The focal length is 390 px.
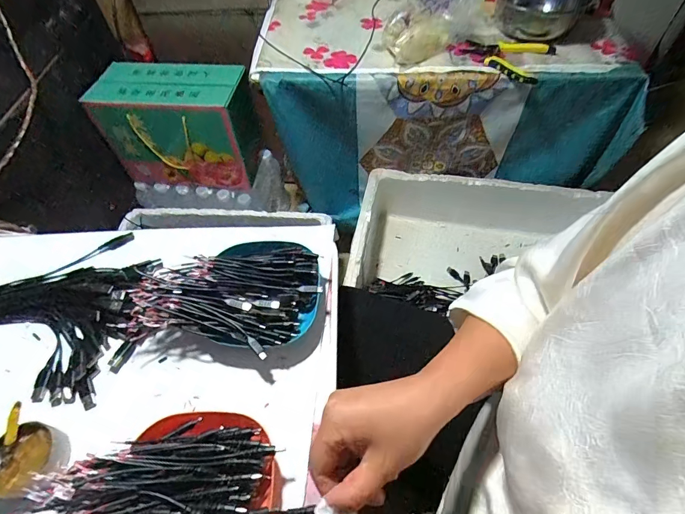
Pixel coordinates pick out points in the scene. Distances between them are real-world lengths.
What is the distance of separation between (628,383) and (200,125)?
33.71 inches

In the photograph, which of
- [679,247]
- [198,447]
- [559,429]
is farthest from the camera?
[198,447]

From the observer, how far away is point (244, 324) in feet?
1.36

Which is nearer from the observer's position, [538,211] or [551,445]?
[551,445]

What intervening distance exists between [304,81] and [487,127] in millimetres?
386

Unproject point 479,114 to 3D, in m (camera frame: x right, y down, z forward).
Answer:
(0.273, -0.283, 0.770)

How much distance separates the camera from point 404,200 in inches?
37.26

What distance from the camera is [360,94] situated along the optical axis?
28.85 inches

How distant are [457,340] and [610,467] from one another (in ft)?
0.48

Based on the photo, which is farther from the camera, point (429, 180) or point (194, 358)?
point (429, 180)

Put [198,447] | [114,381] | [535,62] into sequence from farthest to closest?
[535,62]
[114,381]
[198,447]

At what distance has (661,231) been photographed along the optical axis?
0.23 m

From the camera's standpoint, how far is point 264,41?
0.77 metres

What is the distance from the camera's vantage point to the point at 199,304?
0.42 meters

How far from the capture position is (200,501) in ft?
1.04

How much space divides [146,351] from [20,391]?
14.1cm

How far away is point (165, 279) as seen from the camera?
1.411 ft

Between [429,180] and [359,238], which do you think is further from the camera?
[429,180]

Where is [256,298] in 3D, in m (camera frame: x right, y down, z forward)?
(-0.098, 0.047, 0.438)

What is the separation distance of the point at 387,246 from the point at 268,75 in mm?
465

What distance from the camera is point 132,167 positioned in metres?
0.96

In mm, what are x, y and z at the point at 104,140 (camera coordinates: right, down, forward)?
(-561, -274, 913)

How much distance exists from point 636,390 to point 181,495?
1.101 feet
